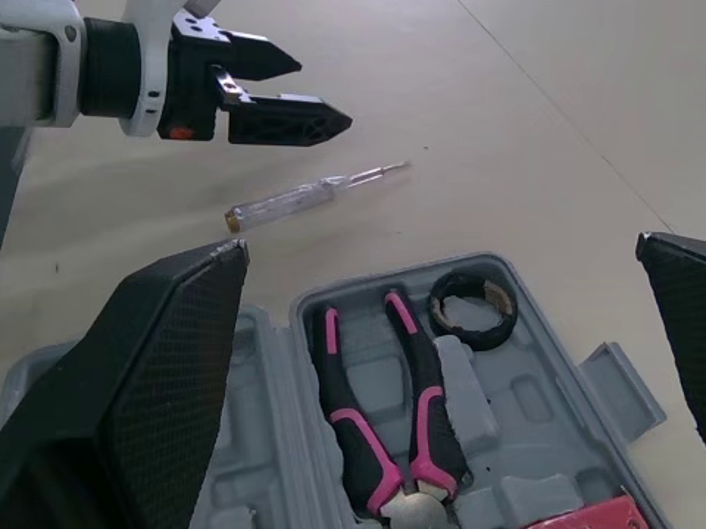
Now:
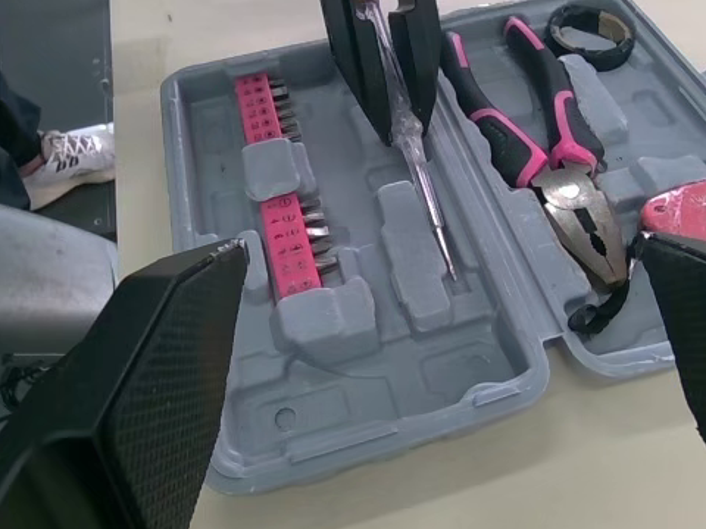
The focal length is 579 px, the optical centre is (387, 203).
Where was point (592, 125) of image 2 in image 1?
[457, 431]
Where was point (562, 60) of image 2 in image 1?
[436, 345]
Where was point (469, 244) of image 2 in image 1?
out of view
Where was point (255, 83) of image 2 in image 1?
hidden
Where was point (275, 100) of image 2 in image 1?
hidden
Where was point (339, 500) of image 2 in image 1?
out of view
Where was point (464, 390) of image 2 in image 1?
out of view
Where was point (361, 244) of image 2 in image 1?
out of view
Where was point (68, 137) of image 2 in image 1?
hidden
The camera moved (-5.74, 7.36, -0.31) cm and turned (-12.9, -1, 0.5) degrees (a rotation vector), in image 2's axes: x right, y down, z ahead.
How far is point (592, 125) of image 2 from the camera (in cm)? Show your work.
Same point in image 1: (457, 431)
Lens distortion: small
Without the rotation = (457, 431) rotated by (12.9, 1, -0.5) degrees = (464, 290)
Disparity in y = 290 − 125 = 165 px
Pixels from centre = 290 − 203 = 87 px
Depth = (focal length × move down − pixels from centre × move ahead) / disparity = (579 × 7.36 − 87 × (-0.31)) / 165 = (4261.44 − (-26.97)) / 165 = 4288.41 / 165 = 26.0 cm
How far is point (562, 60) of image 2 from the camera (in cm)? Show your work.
Same point in image 1: (436, 345)
Lens distortion: small
Without the rotation = (436, 345) rotated by (12.9, 1, -0.5) degrees = (445, 212)
Disparity in y = 212 − 60 = 152 px
Pixels from centre = 212 − 203 = 9 px
Depth = (focal length × move down − pixels from centre × move ahead) / disparity = (579 × 7.36 − 9 × (-0.31)) / 152 = (4261.44 − (-2.79)) / 152 = 4264.23 / 152 = 28.1 cm
